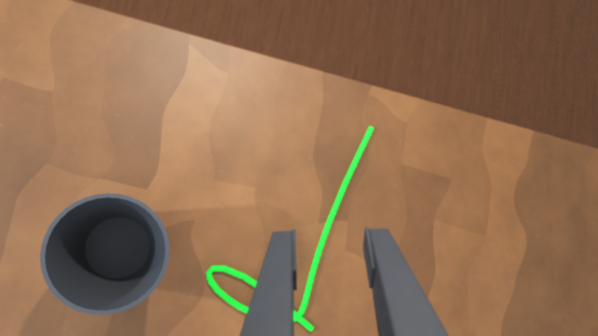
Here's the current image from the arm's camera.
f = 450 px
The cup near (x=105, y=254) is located 317 millimeters from the end effector's fingertips.
